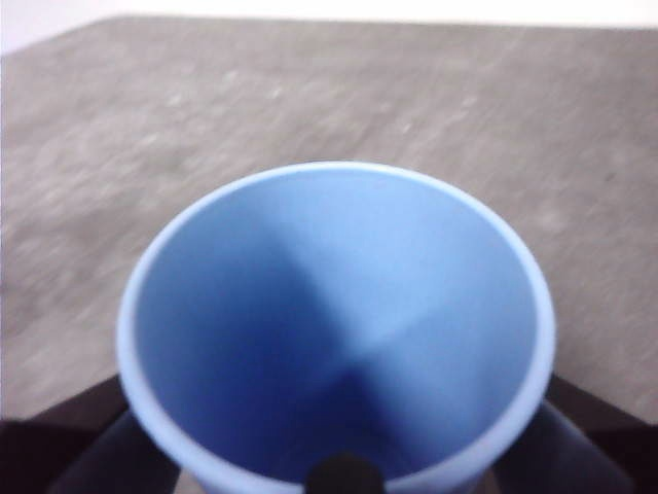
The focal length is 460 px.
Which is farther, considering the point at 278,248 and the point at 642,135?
the point at 642,135

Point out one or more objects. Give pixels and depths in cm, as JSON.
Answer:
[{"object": "empty cup", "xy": [338, 308], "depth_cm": 12.7}]

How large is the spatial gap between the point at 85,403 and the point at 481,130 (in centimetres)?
32.4

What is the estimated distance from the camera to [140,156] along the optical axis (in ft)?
1.233

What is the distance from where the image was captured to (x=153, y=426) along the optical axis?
6.2cm

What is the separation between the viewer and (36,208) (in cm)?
33.2

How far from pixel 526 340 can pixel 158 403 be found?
0.058 metres

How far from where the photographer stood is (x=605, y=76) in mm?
383

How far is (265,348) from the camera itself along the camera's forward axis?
0.404 ft

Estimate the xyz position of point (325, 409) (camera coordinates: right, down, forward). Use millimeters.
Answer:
(-4, 51, 146)

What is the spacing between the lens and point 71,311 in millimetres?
247

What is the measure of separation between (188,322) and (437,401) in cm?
6.5

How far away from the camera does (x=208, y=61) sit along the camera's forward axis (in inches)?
21.40

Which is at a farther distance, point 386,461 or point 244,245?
point 386,461

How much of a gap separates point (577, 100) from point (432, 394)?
32.4 cm

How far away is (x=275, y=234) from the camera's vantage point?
110 mm

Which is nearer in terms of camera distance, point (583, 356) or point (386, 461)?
point (386, 461)

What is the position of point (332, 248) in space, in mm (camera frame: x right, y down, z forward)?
(-1, 1, 116)
